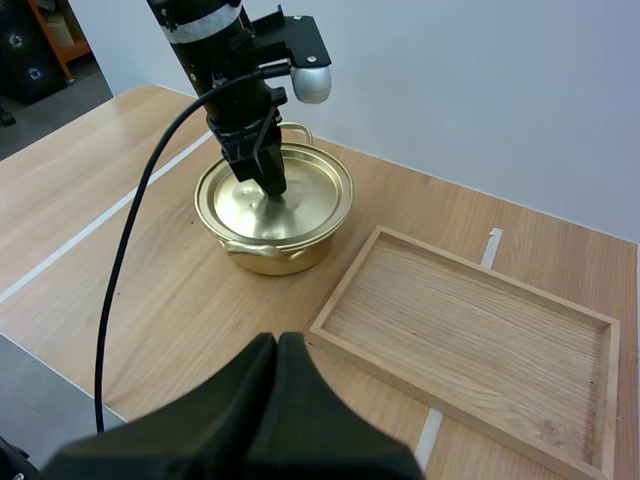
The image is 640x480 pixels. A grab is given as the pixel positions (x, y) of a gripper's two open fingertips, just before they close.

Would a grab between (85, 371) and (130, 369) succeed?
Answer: Yes

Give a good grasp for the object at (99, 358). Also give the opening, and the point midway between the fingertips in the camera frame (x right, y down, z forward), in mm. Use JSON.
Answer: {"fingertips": [[87, 389], [118, 386]], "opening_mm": 27, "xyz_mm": [-195, 128, 341]}

